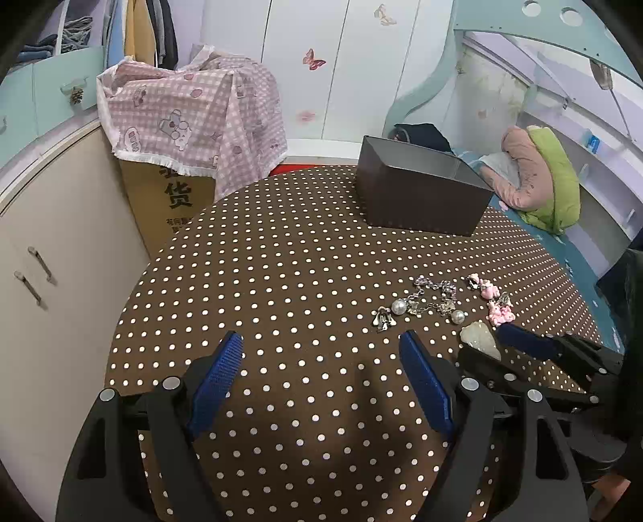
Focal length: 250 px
**Estimate the camera's range to the pink checked cloth at pixel x=188, y=117. Report lengths in cm. Tell me briefly.**
51.6cm.

**At which pixel can you see the pink charms, and how far away, in cm?**
x=496, y=301, 19.8cm

**Determine the distance from point x=336, y=152 to the box at pixel x=422, y=197. Report lengths in cm. Tell me briefly.**
114.9cm or so.

